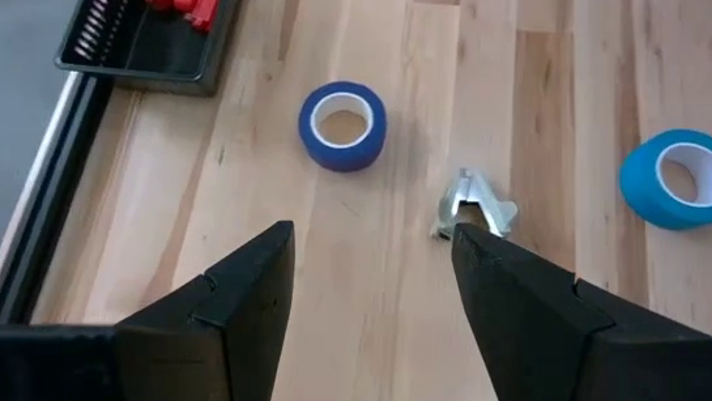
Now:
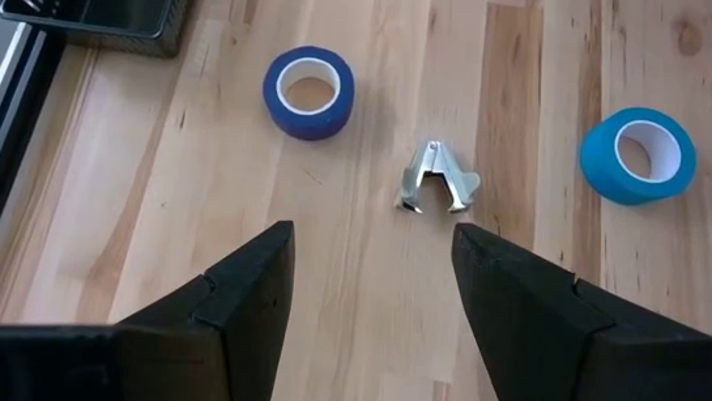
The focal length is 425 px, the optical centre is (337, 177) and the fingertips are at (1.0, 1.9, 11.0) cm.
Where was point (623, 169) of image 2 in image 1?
[667, 193]
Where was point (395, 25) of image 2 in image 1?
[424, 56]
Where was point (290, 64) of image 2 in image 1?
[324, 99]
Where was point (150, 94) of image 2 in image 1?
[191, 132]
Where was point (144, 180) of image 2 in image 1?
[187, 214]
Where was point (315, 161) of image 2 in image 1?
[351, 193]
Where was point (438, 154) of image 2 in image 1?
[472, 183]
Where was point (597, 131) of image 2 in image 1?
[637, 155]
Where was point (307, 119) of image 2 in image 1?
[341, 152]
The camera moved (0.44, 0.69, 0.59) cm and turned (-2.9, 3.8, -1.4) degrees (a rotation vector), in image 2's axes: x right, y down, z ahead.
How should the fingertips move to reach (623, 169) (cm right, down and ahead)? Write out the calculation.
Match in image 1: (667, 193)
Lens distortion: small, but the shift is too small to rely on once the turn is undone
Estimated depth ≈ 26.9 cm
Right of the camera ≈ 18.4 cm
Down from the camera ≈ -0.6 cm
From the fingertips = (right, down, depth) − fingertips = (18.4, -0.6, 26.9) − (1.0, 1.9, 11.0) = (17.4, -2.5, 15.9) cm
If I closed now, would that point be between the fingertips? no
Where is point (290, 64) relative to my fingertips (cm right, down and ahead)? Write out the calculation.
Match in image 1: (324, 99)
Lens distortion: small
Without the rotation = (324, 99) rotated by (2.9, -3.8, 1.4) degrees = (298, 76)
Disparity in y = 76 − 64 = 12 px
Pixels from centre = 76 − 177 = -101 px
Depth = (focal length × move down − pixels from centre × move ahead) ÷ disparity = (425 × 0.69 − (-101) × 0.59) ÷ 12 = (293.25 − (-59.59)) ÷ 12 = 352.84 ÷ 12 = 29.4 cm
Right of the camera = (x − centre x) × depth ÷ focal length = (290 − 337) × 29.4 ÷ 425 = -3.3 cm
Down from the camera = (y − centre y) × depth ÷ focal length = (64 − 177) × 29.4 ÷ 425 = -7.8 cm
From the fingertips = (right, down, depth) − fingertips = (-3.3, -7.8, 29.4) − (1.0, 1.9, 11.0) = (-4.3, -9.7, 18.4) cm
If I closed now, would that point be between the fingertips? no
